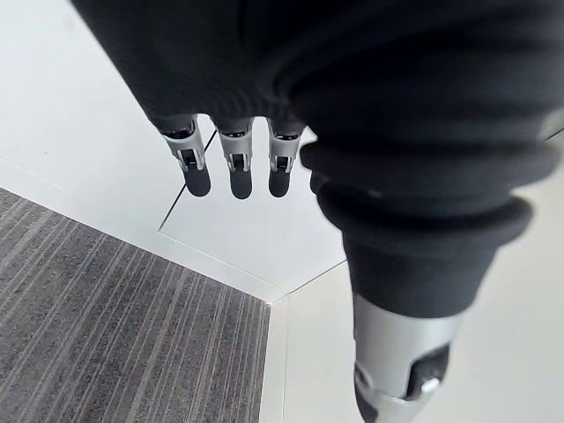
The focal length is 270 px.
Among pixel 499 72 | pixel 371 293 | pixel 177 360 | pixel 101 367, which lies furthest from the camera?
pixel 177 360

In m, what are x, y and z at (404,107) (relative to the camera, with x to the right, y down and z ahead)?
(0.023, -0.022, 0.054)

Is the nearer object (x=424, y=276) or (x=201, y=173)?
(x=424, y=276)

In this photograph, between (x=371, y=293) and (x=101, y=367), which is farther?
(x=101, y=367)

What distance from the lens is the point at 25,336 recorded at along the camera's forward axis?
0.470 metres

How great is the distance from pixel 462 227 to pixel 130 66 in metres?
0.091

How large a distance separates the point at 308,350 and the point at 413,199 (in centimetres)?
61.5

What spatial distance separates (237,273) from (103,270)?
0.973 ft

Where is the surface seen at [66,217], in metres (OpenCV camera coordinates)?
(-0.493, 0.003, 0.596)

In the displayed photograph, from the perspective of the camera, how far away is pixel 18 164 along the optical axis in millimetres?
468

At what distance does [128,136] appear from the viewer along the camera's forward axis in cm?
39.6

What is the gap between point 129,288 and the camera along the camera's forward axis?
60.9cm

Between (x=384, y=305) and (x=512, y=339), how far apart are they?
1.251 feet

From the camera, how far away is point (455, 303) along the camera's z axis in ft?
0.222

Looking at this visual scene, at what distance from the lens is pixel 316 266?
628mm

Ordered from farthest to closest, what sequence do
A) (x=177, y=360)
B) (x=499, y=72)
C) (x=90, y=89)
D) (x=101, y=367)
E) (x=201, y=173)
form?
(x=177, y=360) > (x=101, y=367) > (x=90, y=89) > (x=201, y=173) > (x=499, y=72)

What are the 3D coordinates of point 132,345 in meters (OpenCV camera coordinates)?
(-0.325, 0.271, 0.557)

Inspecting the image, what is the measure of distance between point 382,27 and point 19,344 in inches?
27.15

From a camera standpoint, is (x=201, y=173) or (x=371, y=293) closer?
(x=371, y=293)

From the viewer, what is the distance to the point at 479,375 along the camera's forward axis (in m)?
0.335

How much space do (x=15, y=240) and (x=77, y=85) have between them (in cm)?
39.3

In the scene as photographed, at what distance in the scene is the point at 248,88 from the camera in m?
0.077

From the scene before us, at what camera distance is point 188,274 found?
2.312 feet
